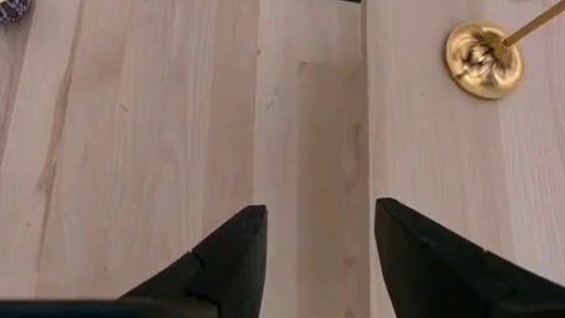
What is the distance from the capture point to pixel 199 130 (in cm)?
41.7

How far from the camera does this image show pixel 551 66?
332 millimetres

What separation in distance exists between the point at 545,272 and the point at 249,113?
0.294 m

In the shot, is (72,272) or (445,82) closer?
(445,82)

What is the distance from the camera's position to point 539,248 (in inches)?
11.34

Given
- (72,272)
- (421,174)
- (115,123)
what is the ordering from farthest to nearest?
1. (115,123)
2. (72,272)
3. (421,174)

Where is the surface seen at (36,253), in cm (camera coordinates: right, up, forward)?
(-22.1, -8.5, 36.2)

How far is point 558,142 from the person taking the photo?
1.028 ft

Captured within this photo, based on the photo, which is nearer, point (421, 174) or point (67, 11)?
point (421, 174)

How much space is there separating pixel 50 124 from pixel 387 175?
1.056ft

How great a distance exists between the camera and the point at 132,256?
0.377m

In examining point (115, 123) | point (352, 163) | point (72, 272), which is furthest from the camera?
point (352, 163)

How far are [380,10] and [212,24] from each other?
0.682 feet

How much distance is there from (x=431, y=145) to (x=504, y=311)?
0.254 metres

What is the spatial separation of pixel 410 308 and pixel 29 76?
436 mm

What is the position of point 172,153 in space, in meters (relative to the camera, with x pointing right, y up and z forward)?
(-0.111, 0.006, 0.406)

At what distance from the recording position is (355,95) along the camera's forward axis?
46.0 cm

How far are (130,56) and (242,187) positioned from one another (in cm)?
18.2

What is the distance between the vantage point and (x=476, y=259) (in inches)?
2.77

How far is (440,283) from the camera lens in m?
0.071

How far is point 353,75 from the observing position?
46.6 centimetres

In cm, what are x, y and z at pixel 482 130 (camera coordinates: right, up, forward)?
(15.1, 2.2, 30.4)
